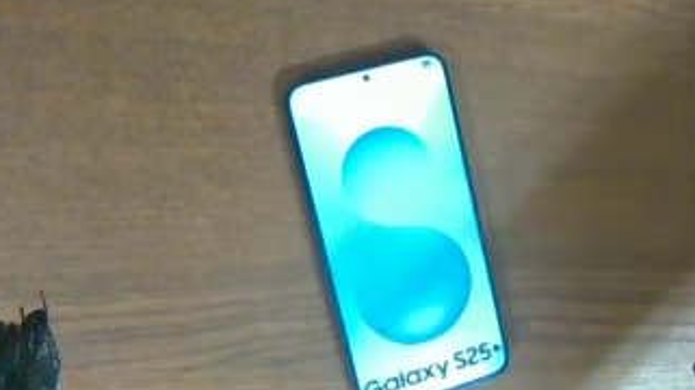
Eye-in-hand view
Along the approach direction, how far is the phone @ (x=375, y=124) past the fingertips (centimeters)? 21.3 centimeters
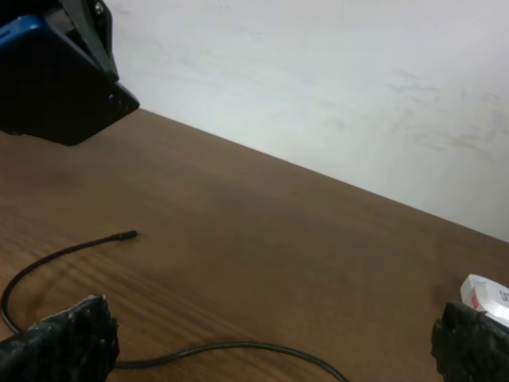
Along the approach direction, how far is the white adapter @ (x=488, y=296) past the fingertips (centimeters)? 18.9 centimeters
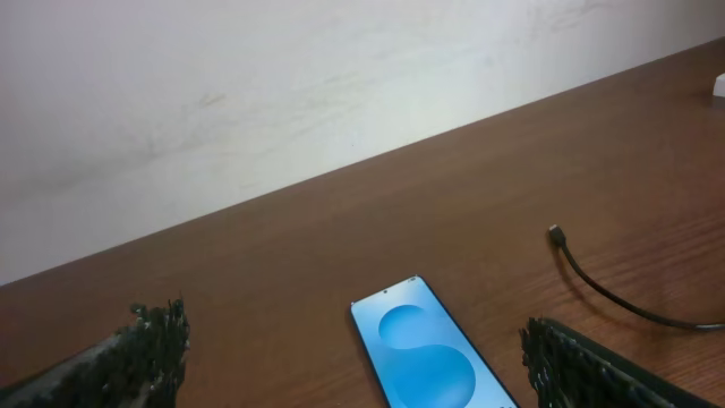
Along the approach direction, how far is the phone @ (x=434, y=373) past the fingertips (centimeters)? 11.6 centimeters
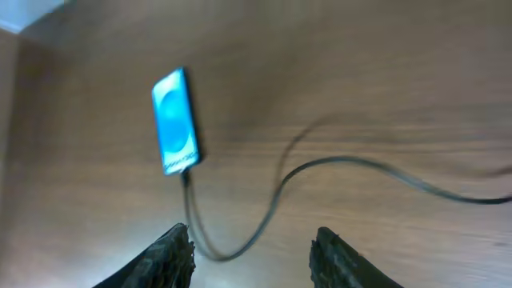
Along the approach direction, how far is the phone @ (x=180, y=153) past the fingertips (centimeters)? 27.8 centimeters
